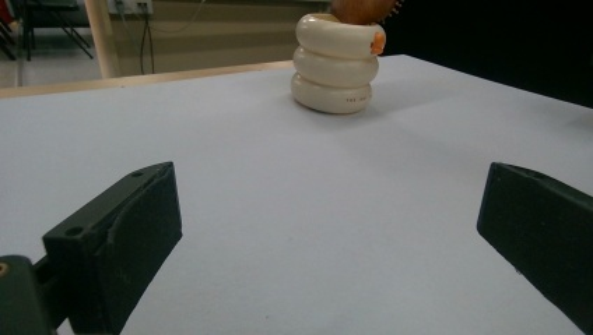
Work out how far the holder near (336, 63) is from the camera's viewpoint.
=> About 33.1 cm from the camera.
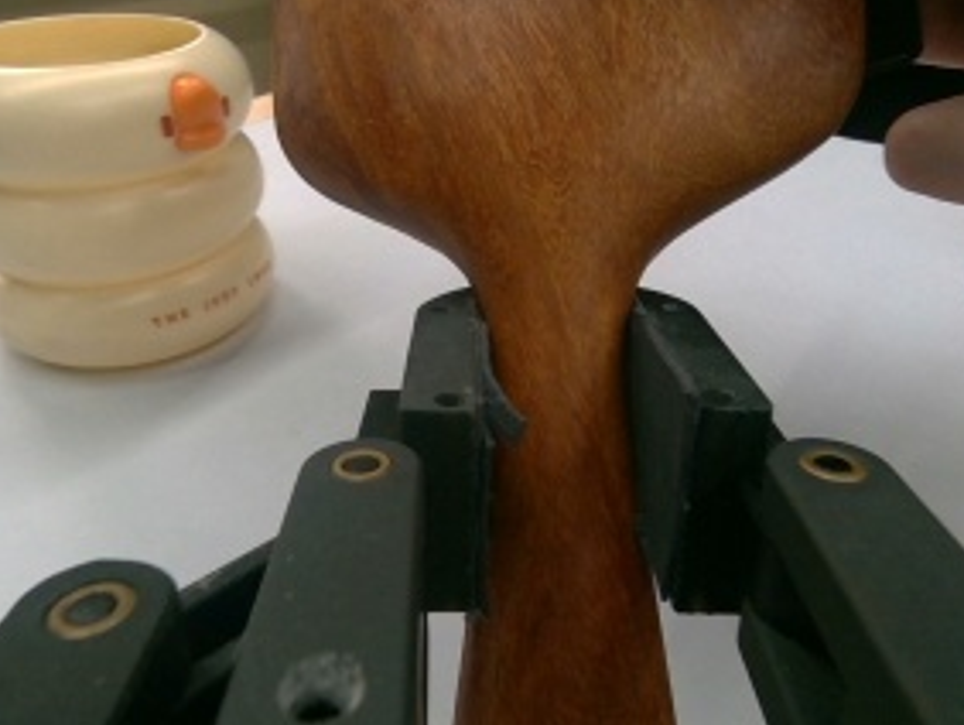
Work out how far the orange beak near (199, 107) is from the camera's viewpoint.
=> About 21.8 cm from the camera.
